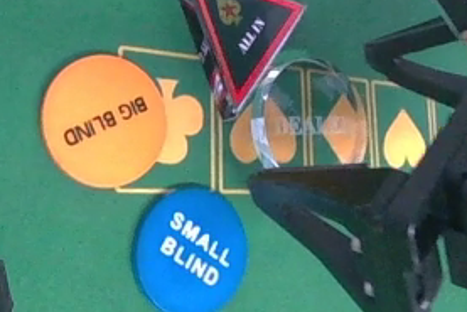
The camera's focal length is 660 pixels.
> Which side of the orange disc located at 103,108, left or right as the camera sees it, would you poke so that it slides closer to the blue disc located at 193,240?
left
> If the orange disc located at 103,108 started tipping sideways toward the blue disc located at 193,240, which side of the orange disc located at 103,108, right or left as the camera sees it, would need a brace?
right
